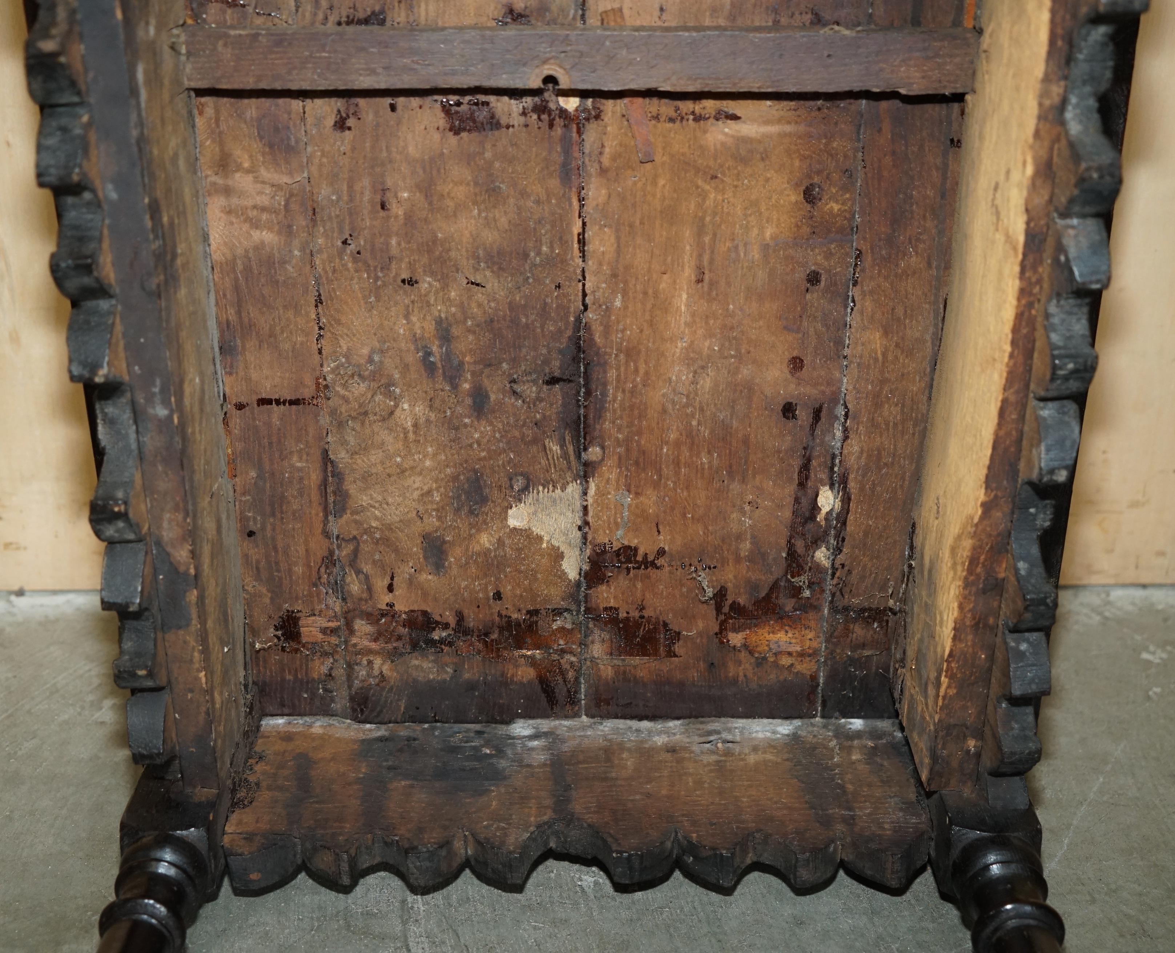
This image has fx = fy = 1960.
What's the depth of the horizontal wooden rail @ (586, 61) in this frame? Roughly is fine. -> roughly 4 ft
